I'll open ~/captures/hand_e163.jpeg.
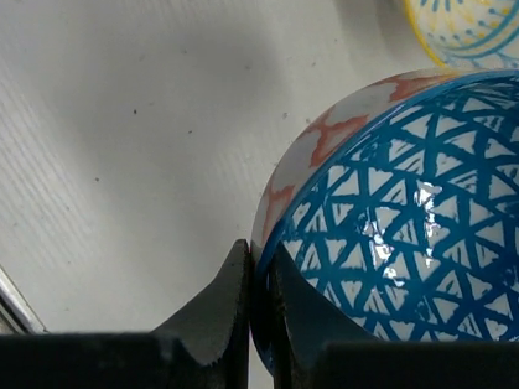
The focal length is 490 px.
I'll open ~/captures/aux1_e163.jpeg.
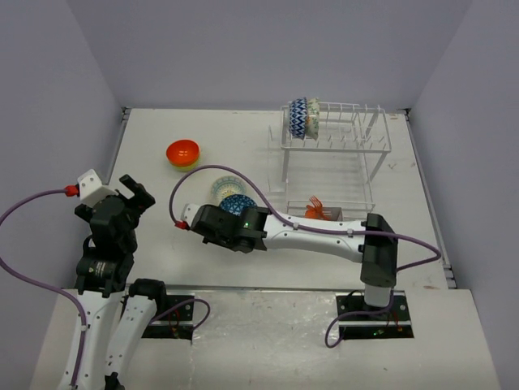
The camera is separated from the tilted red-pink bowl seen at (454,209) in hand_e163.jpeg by 7.5 inches.
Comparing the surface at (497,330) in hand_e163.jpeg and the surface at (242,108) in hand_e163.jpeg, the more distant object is the surface at (242,108) in hand_e163.jpeg.
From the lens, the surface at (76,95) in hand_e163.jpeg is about 9.4 inches away.
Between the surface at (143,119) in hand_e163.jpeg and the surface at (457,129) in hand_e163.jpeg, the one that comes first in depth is the surface at (457,129) in hand_e163.jpeg.
